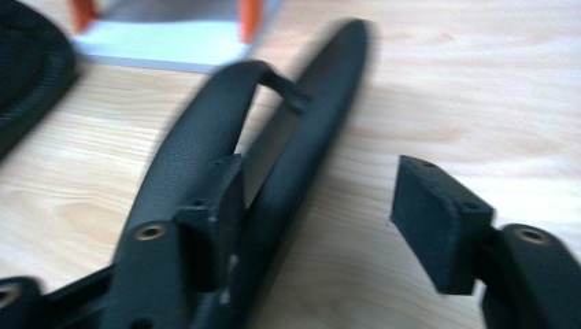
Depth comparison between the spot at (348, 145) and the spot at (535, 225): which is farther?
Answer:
I'd go with the spot at (348, 145).
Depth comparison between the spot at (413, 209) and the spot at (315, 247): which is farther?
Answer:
I'd go with the spot at (315, 247).
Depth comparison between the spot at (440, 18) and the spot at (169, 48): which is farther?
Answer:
I'd go with the spot at (169, 48).
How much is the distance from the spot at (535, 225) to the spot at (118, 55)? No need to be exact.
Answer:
Close to 39 centimetres.
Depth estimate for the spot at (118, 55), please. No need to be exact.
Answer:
The spot at (118, 55) sits about 32 centimetres away.
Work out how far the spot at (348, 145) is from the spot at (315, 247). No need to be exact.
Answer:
About 8 centimetres apart.
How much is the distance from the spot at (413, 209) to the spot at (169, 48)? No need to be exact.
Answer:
I'd say 30 centimetres.
